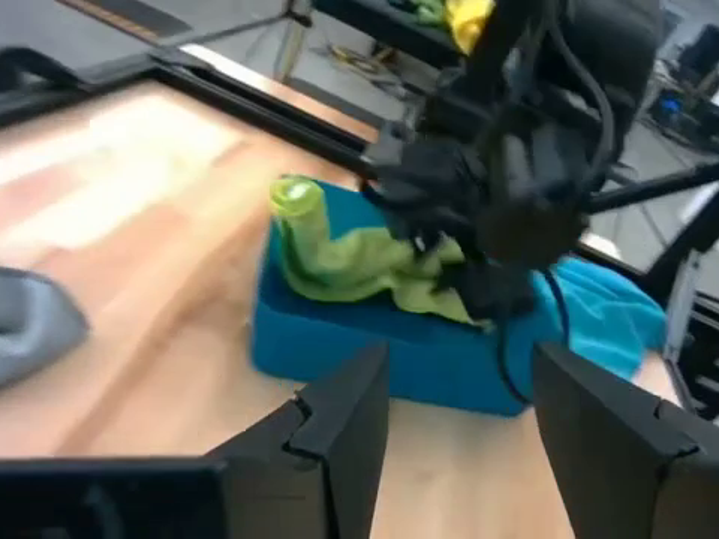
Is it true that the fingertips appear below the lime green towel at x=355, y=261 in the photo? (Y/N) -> Y
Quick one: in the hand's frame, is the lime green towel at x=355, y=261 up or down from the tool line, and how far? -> 59 mm down
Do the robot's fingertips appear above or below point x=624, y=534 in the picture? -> above
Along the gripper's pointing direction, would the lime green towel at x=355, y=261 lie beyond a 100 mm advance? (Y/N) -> Y
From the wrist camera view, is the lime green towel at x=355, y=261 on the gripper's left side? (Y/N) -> Y
